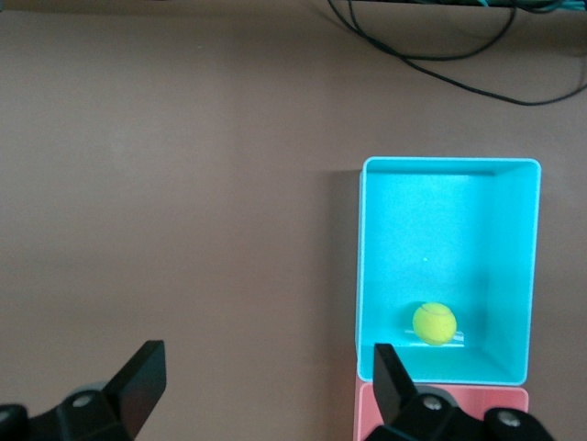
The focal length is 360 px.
- If the image were rotated 180 degrees, which side would the tennis ball be on, right or left?
1. right
2. left
- 2
- Suppose the image is cut down the middle and the two halves trade places. Would the tennis ball then sit in the left-hand half?
1. no
2. yes
- 2
